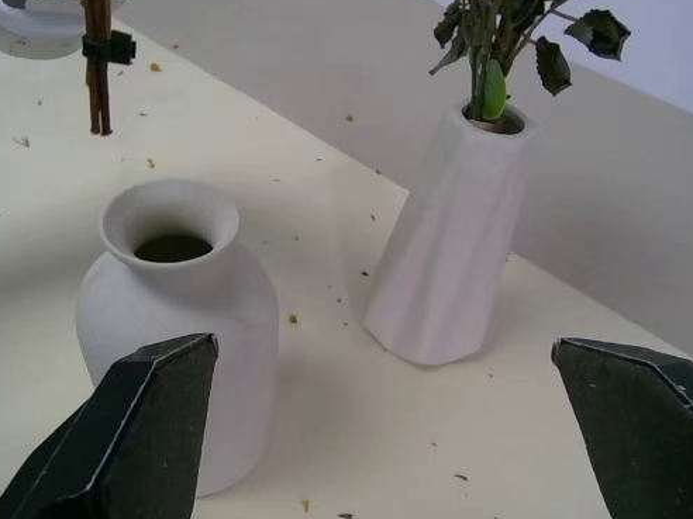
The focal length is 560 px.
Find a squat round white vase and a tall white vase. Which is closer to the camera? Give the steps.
Squat round white vase: pixel (137, 303), depth ≈ 18.7 cm
Tall white vase: pixel (440, 267), depth ≈ 29.8 cm
Compare the depths: 18.7 < 29.8
Closer to the camera: squat round white vase
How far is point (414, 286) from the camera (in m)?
0.308
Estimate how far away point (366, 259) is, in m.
0.402
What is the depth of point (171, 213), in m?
0.204
